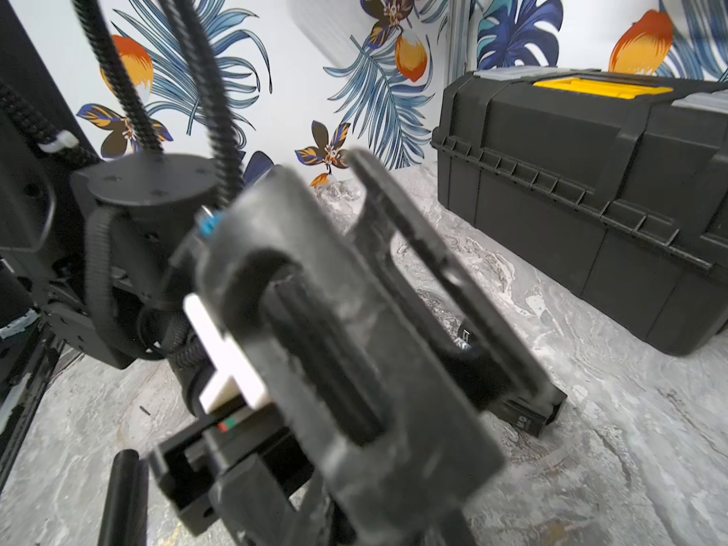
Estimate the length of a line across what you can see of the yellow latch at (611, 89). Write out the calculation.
Real span ≈ 12.8 cm
Opposite edges: (537, 81), (656, 94)
Span in the image = √((656 − 537)² + (94 − 81)²) = 120 px
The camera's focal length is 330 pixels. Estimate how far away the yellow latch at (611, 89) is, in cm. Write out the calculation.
Distance = focal length × real span ÷ span in the image = 330 × 12.8 ÷ 120 = 35.2 cm
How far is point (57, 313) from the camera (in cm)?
20.7
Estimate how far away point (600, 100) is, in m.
0.315
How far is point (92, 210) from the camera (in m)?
0.161
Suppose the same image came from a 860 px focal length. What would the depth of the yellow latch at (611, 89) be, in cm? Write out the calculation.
Distance = focal length × real span ÷ span in the image = 860 × 12.8 ÷ 120 = 91.7 cm
